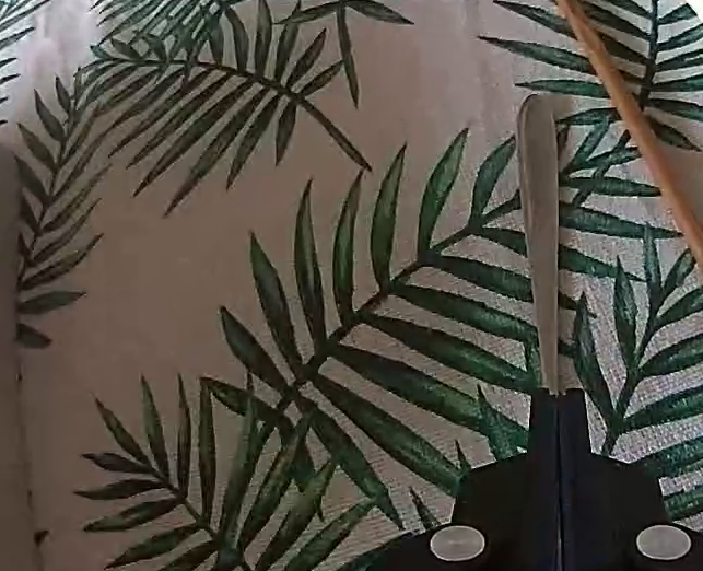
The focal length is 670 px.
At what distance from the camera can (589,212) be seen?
0.511ft

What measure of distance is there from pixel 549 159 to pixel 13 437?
0.169 m

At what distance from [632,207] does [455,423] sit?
68mm

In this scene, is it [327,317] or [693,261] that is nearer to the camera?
[693,261]

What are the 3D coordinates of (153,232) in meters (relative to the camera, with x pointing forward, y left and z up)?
(0.191, 0.059, 0.014)

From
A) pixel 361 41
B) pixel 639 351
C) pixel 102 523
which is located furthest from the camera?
pixel 361 41

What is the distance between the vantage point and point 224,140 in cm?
19.6

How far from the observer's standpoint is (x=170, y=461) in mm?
164

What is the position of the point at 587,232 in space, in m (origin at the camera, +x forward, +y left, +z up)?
(0.154, -0.056, 0.013)

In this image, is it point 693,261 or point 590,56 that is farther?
point 590,56

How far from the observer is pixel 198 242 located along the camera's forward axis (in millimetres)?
185

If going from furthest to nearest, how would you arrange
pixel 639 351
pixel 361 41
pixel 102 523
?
pixel 361 41 → pixel 102 523 → pixel 639 351

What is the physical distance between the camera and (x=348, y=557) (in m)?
0.143

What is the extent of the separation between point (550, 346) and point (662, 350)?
2.6 centimetres

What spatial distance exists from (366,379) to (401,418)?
0.041ft

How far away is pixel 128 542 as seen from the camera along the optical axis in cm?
16.0

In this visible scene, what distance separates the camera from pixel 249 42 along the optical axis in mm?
209

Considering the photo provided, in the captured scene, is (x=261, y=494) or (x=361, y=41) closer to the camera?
(x=261, y=494)

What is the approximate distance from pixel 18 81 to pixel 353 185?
0.163 m

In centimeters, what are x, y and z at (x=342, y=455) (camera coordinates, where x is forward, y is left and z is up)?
(15.2, 0.3, -3.9)

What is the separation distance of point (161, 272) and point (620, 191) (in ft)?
0.411

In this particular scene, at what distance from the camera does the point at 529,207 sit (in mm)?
161

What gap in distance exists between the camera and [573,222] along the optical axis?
0.512 ft
